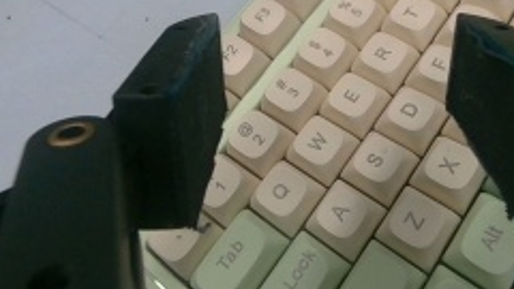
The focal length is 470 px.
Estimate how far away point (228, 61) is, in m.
0.164
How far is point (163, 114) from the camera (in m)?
0.076
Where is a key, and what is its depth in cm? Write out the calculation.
Pixel: (330, 146)
Edge pixels: (298, 133), (343, 163)
Span in the image = √((343 − 298)² + (163 − 133)²) = 54 px
Actual span ≈ 1.7 cm
Distance = focal length × actual span ÷ span in the image = 470 × 1.7 ÷ 54 = 14.8 cm
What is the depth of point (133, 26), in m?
0.248
